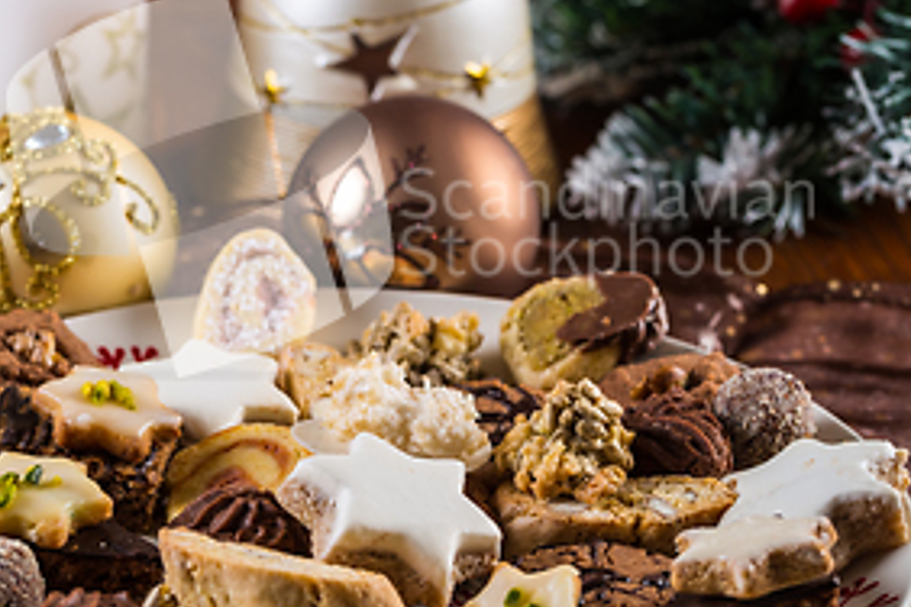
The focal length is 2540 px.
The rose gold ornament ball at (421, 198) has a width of 7.0 centimeters.
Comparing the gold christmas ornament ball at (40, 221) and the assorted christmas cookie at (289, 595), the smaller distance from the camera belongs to the assorted christmas cookie.
